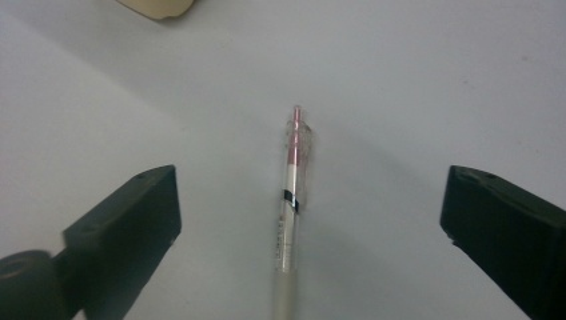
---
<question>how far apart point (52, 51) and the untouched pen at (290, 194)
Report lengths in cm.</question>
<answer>19.0 cm</answer>
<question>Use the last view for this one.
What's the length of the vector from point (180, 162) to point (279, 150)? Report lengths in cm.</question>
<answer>6.1 cm</answer>
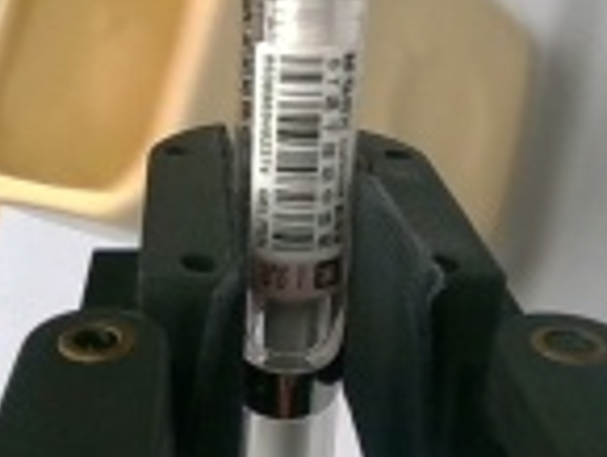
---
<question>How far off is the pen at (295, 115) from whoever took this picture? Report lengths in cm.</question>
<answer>9.4 cm</answer>
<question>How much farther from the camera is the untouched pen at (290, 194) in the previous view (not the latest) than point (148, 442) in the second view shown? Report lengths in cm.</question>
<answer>10.7 cm</answer>
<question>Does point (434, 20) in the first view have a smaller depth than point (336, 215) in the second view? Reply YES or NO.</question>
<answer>NO</answer>
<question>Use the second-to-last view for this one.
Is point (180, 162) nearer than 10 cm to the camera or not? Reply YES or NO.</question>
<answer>NO</answer>
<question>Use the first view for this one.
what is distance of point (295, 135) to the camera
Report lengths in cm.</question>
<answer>18.1 cm</answer>
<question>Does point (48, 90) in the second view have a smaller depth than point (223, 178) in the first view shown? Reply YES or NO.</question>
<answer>NO</answer>
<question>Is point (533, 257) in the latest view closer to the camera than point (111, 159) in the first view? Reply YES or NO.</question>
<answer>NO</answer>
